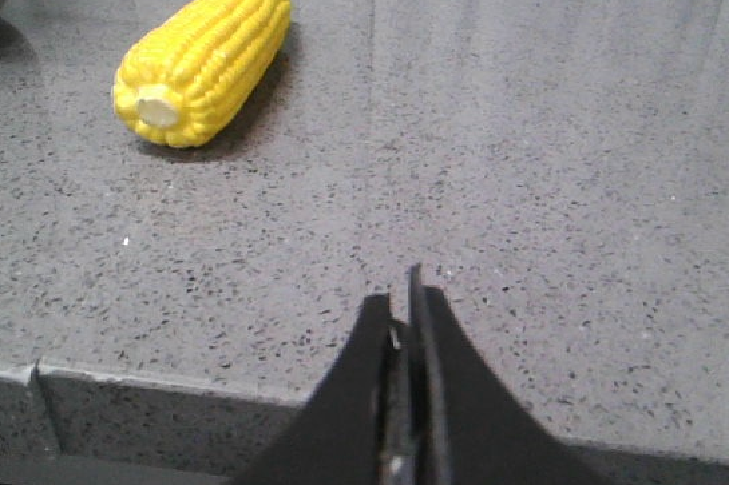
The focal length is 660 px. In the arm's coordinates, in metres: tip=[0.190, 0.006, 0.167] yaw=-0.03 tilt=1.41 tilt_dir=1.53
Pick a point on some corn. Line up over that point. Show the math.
Corn: at (187, 76)
Where the gripper would land: below the picture
Gap right in the picture ≈ -0.087 m
Gap up in the picture ≈ 0.165 m
Picture right, in the arm's axes = (cos(yaw), sin(yaw)) = (cos(-0.03), sin(-0.03)) = (1.000, -0.030)
Picture up, in the arm's axes = (-sin(yaw), cos(yaw)) = (0.030, 1.000)
Move = gap right × picture right + gap up × picture up = -0.087 × (1.000, -0.030) + 0.165 × (0.030, 1.000) = (-0.082, 0.168) m
New position = tip + move = (0.190, 0.006) + (-0.082, 0.168) = (0.108, 0.174) m
Length of the move = √((-0.082)² + 0.168²) = 0.187 m
Lined up before the move (within 0.02 m)? 0.187 ≥ 0.02, so no
